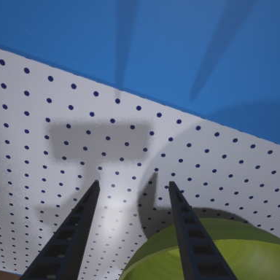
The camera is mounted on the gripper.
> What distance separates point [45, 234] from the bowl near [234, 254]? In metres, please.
~0.201 metres
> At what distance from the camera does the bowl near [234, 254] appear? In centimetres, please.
~16.9 centimetres
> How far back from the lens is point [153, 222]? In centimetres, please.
~15.9 centimetres
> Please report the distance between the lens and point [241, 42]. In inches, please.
~3.5 inches
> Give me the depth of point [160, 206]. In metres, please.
~0.148 metres
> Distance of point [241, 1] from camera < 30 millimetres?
nope
